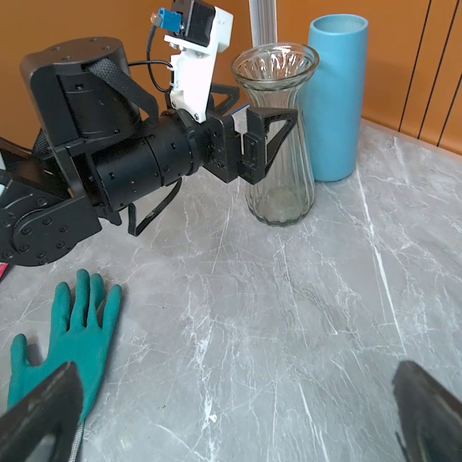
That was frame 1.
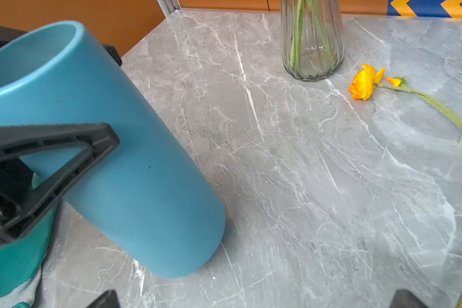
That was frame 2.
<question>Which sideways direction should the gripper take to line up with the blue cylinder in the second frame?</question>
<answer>left</answer>
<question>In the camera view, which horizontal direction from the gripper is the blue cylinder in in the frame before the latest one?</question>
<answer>right</answer>
